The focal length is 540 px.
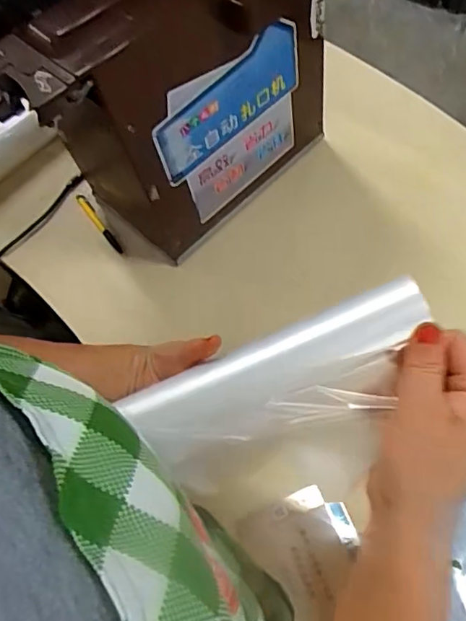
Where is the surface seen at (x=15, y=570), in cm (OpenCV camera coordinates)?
(-7.9, 9.6, 21.6)

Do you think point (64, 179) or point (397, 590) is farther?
point (64, 179)

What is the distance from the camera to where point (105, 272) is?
0.80m

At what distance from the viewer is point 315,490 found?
62.4cm

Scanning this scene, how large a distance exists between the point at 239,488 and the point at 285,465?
0.06 metres

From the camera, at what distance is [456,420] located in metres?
0.29

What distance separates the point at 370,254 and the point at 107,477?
62.5cm

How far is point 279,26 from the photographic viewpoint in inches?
23.48

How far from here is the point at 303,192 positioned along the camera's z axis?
82.1 cm

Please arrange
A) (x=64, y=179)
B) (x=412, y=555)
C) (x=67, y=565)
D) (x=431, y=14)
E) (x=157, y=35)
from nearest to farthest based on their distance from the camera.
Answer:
(x=67, y=565) → (x=412, y=555) → (x=157, y=35) → (x=64, y=179) → (x=431, y=14)

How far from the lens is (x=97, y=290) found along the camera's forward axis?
2.601 ft

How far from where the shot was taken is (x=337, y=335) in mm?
461

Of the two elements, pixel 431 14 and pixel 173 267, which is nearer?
pixel 173 267

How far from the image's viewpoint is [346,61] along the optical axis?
912 mm

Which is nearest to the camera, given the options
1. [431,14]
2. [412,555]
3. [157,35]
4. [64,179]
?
[412,555]

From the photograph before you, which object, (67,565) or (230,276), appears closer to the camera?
(67,565)

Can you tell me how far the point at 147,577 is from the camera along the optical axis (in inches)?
9.24

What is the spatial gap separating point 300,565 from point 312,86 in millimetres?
618

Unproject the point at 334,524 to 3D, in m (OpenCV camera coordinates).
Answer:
(0.114, 0.235, 0.602)

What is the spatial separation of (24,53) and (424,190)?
57.9cm

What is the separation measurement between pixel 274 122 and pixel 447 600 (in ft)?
2.00

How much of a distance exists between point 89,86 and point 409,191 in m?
0.51

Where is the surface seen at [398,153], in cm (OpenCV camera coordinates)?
(26.7, -25.4, 83.3)
